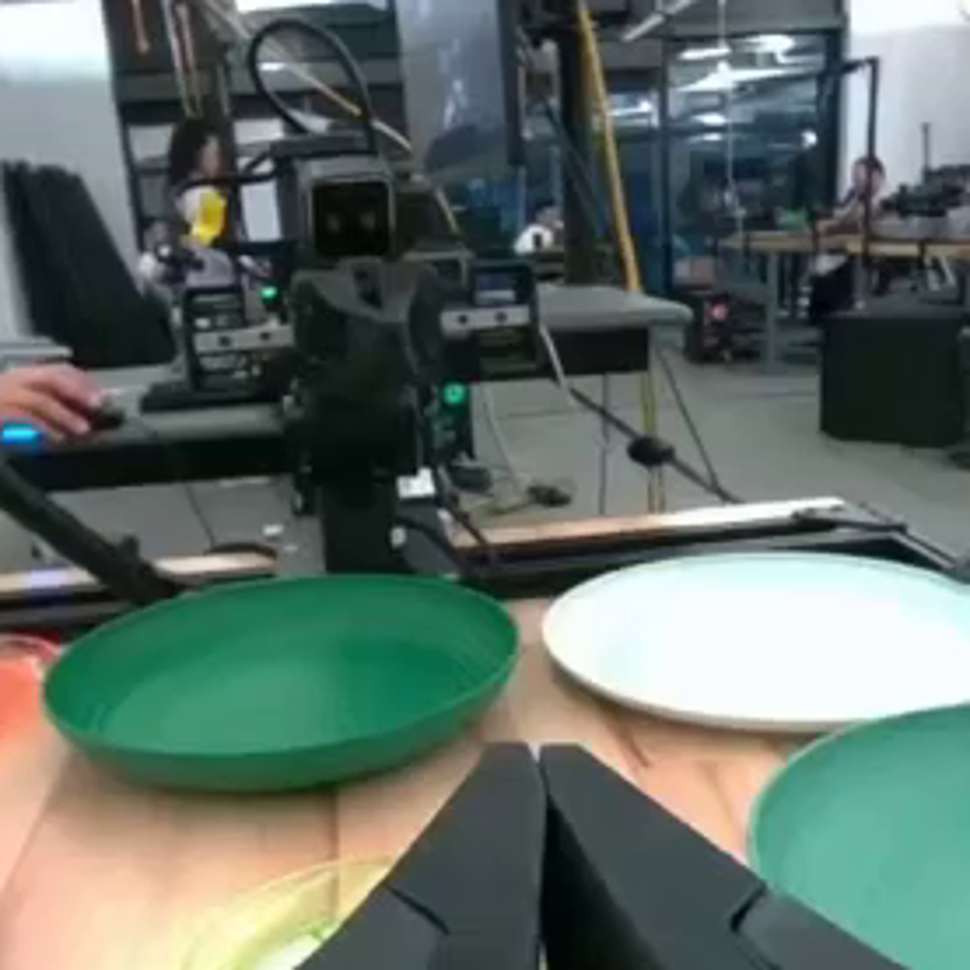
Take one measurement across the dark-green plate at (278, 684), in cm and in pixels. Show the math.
Physical span ≈ 23.2 cm
Opposite edges: (47, 707), (514, 662)
Span in the image = √((514 - 47)² + (707 - 662)²) = 469 px
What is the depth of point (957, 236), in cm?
418.2
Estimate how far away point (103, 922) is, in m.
0.43
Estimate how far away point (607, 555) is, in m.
0.79
